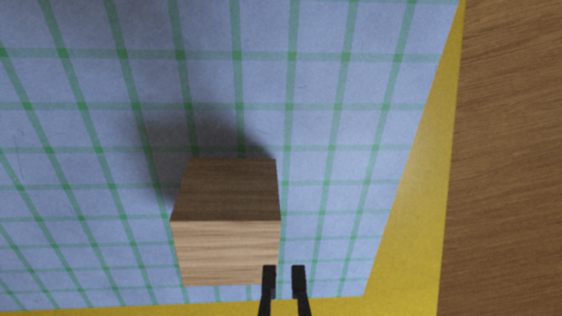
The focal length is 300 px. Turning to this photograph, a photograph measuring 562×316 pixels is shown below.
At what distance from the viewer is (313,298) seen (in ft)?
1.055

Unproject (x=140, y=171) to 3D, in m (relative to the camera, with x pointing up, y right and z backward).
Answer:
(-0.010, -0.100, -0.215)

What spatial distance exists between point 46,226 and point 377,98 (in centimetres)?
26.7

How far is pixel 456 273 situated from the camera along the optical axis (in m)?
1.615

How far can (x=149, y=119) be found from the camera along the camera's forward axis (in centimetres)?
19.3

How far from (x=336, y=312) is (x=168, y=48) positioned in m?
0.320

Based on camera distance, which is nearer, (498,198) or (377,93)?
(377,93)

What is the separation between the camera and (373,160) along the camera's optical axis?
0.223 metres

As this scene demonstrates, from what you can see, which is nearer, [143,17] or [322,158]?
[143,17]

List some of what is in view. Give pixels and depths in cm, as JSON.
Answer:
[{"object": "block", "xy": [226, 221], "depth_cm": 16.4}]

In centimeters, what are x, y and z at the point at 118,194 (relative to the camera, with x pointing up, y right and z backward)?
(-2.7, -12.1, -22.5)

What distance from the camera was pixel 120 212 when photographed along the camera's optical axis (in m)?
0.236

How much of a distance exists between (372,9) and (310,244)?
0.193m

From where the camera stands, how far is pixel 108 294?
0.295m

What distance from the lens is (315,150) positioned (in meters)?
0.214

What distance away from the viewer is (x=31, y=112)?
7.28 inches

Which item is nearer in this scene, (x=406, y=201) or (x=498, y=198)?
(x=406, y=201)

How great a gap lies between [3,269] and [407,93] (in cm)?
35.8
